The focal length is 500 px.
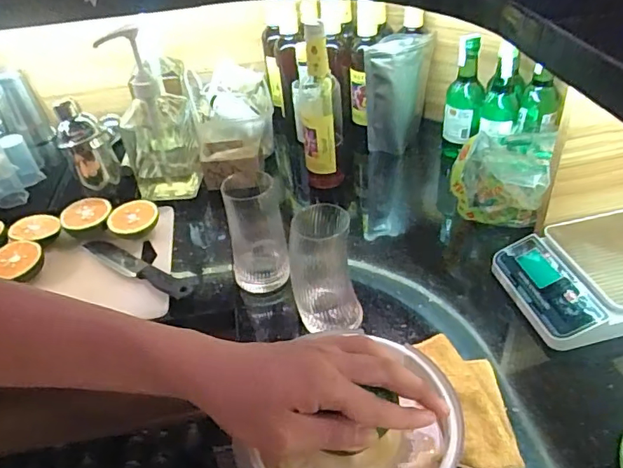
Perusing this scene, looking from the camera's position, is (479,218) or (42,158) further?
(42,158)

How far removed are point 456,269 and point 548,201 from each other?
1.155 ft

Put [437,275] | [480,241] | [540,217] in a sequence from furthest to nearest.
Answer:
[437,275], [480,241], [540,217]

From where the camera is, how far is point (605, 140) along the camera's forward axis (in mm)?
595

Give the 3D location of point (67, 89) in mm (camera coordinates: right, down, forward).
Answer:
(-499, -294, 1031)

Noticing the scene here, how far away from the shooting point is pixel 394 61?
2.684 feet

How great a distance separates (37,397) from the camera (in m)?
0.858

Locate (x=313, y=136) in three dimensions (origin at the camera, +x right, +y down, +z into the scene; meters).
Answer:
(0.003, -0.156, 0.804)

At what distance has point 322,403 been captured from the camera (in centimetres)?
31.4

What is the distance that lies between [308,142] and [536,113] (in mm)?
361

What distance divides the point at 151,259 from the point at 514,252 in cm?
51.6

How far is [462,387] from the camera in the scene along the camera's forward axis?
1.746ft

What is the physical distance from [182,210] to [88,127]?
0.651ft

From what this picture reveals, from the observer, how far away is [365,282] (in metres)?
1.092

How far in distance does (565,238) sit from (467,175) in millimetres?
150

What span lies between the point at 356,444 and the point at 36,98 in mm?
894

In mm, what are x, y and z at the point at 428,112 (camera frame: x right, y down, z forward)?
(233, -243, 1008)

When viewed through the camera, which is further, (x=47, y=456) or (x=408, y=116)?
(x=47, y=456)

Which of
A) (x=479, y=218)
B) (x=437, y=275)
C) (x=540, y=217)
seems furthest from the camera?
(x=437, y=275)

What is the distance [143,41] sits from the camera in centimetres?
109.6

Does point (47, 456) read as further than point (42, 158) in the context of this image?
Yes

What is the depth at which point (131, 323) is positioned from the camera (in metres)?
0.327

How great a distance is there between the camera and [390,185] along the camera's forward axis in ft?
3.334
